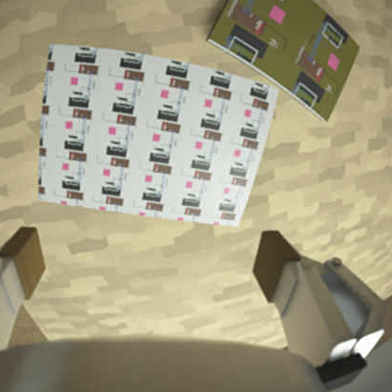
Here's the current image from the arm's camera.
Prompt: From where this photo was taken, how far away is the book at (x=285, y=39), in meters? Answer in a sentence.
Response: Seen from the camera, the book at (x=285, y=39) lies at a depth of 0.277 meters.

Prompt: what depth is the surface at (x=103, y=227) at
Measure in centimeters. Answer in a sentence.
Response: The surface at (x=103, y=227) sits 34.9 centimeters from the camera.

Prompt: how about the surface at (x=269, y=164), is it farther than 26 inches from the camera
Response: No.

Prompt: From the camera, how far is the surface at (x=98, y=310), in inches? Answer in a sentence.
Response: From the viewpoint of this photo, the surface at (x=98, y=310) is 16.4 inches away.

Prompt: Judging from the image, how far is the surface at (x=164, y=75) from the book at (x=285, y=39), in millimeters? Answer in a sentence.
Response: The real-world distance between the surface at (x=164, y=75) and the book at (x=285, y=39) is approximately 165 millimeters.

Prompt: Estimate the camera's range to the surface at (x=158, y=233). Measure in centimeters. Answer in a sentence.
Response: The z-distance from the camera to the surface at (x=158, y=233) is 37.1 centimeters.

